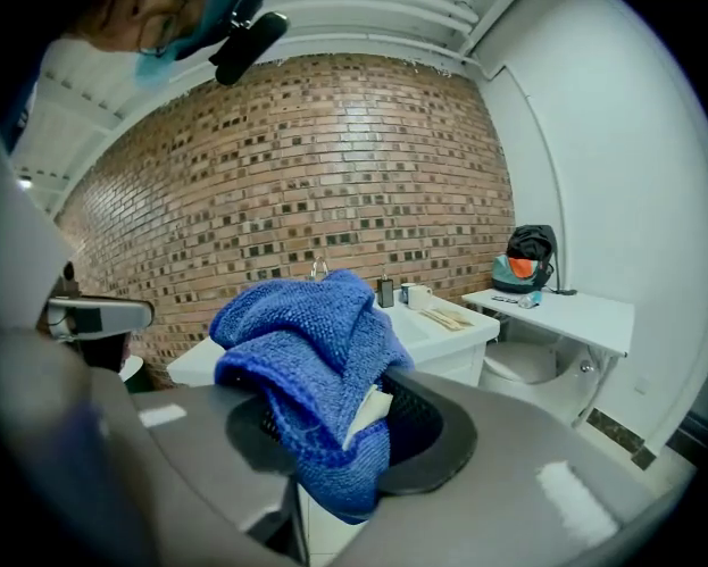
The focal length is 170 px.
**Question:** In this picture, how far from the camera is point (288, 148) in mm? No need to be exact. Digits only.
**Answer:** 701

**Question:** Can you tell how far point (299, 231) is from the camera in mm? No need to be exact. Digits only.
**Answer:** 779

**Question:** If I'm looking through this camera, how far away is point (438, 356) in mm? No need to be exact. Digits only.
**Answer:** 398

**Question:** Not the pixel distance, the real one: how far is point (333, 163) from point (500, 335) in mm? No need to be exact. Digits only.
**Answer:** 1469

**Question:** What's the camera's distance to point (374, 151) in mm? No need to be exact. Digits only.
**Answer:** 756

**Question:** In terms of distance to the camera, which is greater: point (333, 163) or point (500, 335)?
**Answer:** point (500, 335)

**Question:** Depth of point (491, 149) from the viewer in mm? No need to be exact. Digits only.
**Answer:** 826

